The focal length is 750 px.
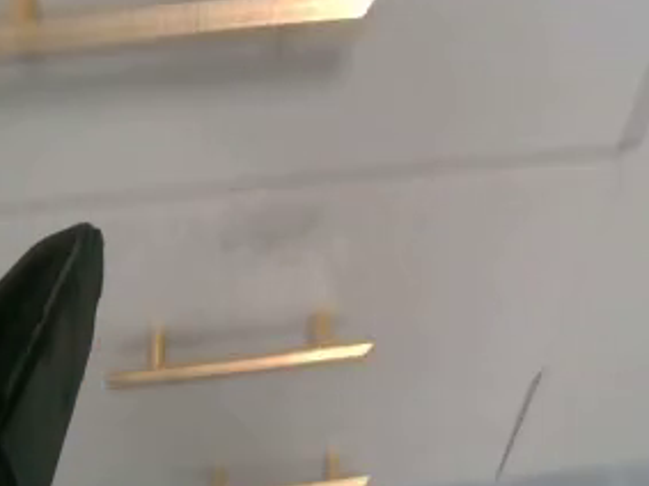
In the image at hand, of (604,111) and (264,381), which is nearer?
(604,111)

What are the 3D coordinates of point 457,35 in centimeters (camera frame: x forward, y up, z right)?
(27.9, 7.7, 4.9)

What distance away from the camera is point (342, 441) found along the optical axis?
1.721 feet

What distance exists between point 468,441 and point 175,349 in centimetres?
24.7

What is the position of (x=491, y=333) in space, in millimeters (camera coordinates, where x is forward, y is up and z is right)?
(438, -54, 99)

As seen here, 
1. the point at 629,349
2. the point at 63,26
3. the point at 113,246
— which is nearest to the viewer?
the point at 63,26

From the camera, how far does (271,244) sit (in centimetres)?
35.7

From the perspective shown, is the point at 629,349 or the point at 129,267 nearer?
the point at 129,267

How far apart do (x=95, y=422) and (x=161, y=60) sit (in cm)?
28.6

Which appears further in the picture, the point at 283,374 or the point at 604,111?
the point at 283,374

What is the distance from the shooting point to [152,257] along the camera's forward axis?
354mm

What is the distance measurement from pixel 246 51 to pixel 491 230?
6.20 inches

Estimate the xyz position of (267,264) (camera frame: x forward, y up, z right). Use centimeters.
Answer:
(36.8, -1.1, -2.8)

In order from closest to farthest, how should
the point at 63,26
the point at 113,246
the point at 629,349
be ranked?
the point at 63,26 < the point at 113,246 < the point at 629,349

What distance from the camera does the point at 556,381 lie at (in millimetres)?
495

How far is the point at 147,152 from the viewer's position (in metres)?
0.305

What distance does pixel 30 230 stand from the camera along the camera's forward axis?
0.331 meters

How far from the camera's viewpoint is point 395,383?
1.546ft

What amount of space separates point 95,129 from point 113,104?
0.014 meters

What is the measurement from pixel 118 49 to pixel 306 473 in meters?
0.393

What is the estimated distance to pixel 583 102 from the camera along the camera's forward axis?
31.1 centimetres

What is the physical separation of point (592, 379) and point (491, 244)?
0.183m

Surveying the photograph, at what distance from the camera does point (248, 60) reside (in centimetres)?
27.7
